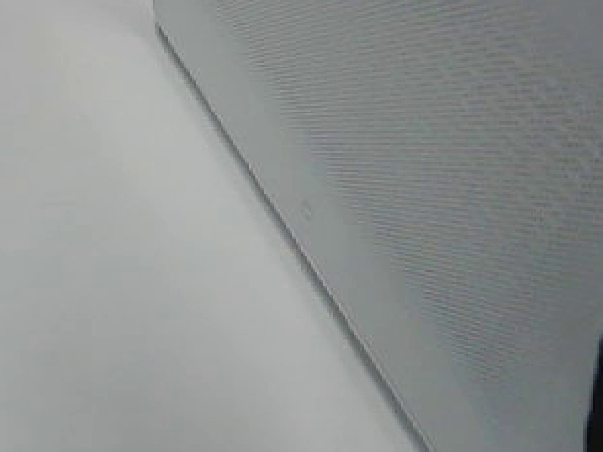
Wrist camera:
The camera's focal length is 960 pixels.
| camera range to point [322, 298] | 438 mm. |
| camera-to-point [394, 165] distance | 349 mm. |
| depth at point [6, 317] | 408 mm. |
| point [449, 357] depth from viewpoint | 361 mm. |
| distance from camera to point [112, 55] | 512 mm. |
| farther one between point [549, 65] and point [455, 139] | Point [455, 139]. |
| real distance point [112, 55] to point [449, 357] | 257 mm. |
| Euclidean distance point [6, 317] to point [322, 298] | 138 mm. |
